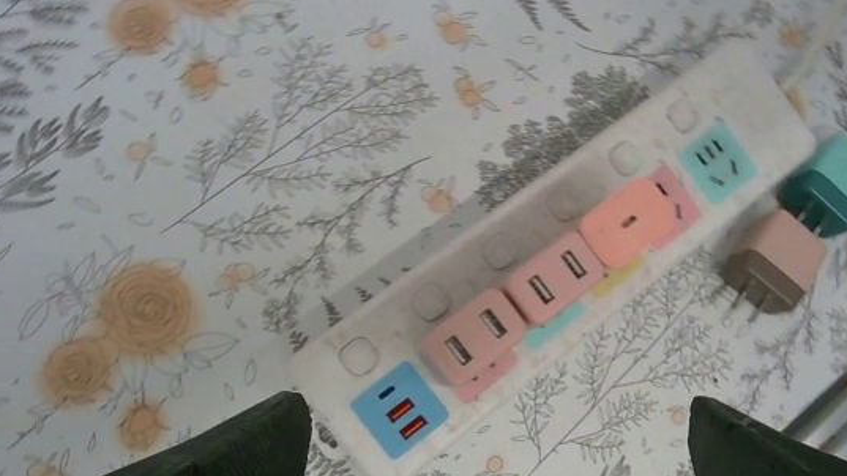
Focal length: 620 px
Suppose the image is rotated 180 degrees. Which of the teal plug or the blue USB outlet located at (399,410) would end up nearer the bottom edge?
the teal plug

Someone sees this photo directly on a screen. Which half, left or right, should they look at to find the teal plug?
right

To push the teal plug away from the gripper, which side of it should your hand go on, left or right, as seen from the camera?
left

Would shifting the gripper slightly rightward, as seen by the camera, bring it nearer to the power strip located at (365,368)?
no

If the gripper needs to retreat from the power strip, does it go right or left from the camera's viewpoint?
right

